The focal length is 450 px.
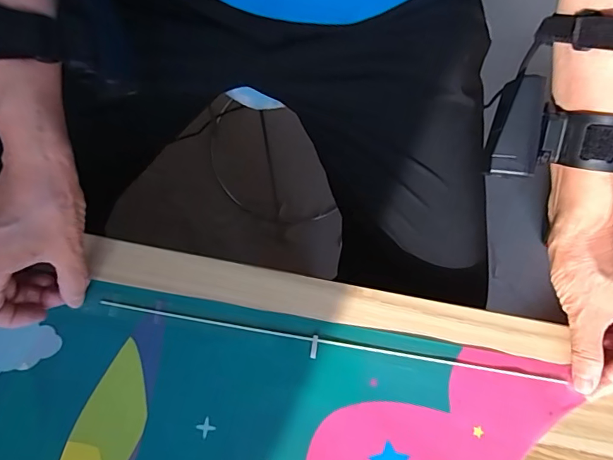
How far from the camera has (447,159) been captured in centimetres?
38.3

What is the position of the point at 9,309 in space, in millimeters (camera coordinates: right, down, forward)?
(-208, 56, 313)

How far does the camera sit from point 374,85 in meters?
0.391

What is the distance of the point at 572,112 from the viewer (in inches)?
11.81

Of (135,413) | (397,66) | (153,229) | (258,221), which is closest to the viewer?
(135,413)

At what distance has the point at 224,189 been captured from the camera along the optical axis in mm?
938

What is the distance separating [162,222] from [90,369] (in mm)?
551

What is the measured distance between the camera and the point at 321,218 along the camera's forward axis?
91.2cm

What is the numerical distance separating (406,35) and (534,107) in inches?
5.29

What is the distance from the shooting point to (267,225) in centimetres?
94.0

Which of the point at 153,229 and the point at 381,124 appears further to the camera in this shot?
the point at 153,229

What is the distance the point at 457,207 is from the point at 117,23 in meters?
0.299

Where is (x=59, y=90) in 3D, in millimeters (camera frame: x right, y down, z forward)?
(-163, -92, 294)

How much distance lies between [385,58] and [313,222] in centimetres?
54.5

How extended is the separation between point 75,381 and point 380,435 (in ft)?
0.755

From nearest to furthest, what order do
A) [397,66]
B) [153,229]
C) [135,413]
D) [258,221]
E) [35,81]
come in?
[35,81] → [135,413] → [397,66] → [153,229] → [258,221]

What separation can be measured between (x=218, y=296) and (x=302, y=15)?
0.791ft

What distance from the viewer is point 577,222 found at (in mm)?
304

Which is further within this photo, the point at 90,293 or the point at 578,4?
the point at 90,293

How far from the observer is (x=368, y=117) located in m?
0.396

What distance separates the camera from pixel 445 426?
1.067ft

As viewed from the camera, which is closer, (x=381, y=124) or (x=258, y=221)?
(x=381, y=124)

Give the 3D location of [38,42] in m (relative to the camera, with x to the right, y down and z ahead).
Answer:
(-0.167, -0.117, 0.278)
